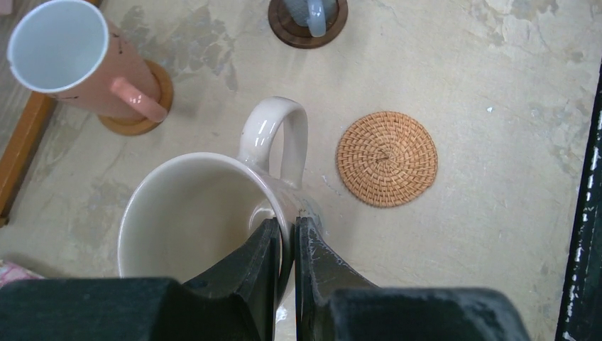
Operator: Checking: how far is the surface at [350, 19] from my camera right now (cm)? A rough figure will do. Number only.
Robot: 34
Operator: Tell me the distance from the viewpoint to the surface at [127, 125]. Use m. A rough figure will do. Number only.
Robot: 0.33
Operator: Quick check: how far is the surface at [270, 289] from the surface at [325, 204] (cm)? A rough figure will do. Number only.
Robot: 21
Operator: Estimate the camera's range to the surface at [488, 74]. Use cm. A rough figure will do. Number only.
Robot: 32
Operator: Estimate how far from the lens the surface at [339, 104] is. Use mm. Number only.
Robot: 325
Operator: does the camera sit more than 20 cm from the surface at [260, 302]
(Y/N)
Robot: N
